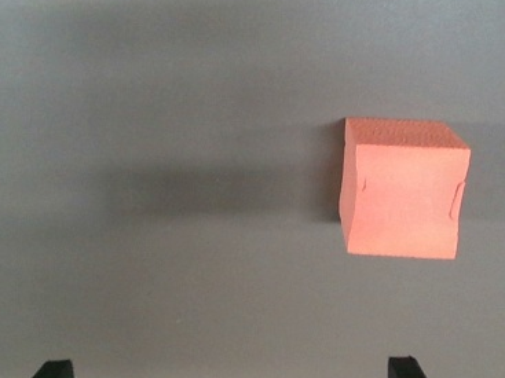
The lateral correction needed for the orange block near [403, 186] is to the right.
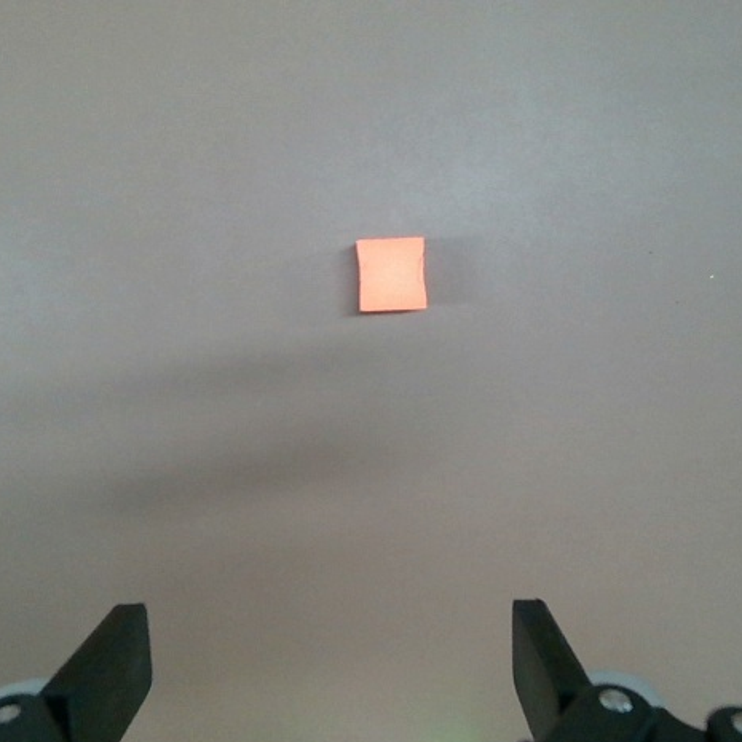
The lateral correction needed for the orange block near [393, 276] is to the right.
